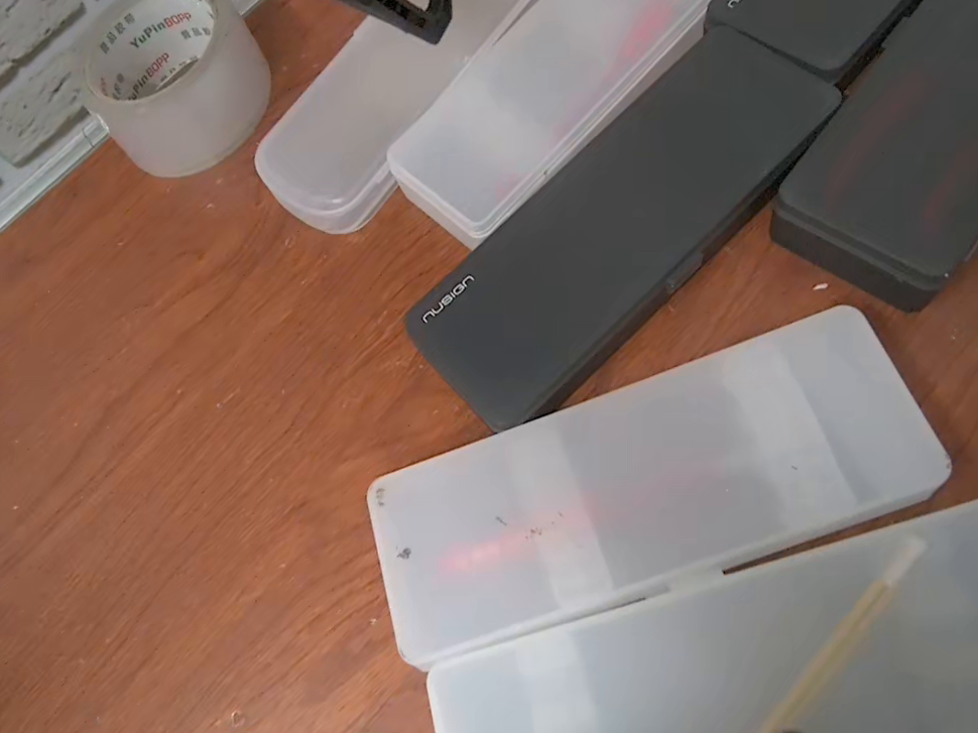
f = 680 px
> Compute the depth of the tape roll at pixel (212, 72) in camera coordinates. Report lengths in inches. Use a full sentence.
Relative to the camera, the tape roll at pixel (212, 72) sits at a depth of 14 in.
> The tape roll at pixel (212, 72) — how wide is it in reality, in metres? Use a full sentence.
The true width of the tape roll at pixel (212, 72) is 0.09 m.
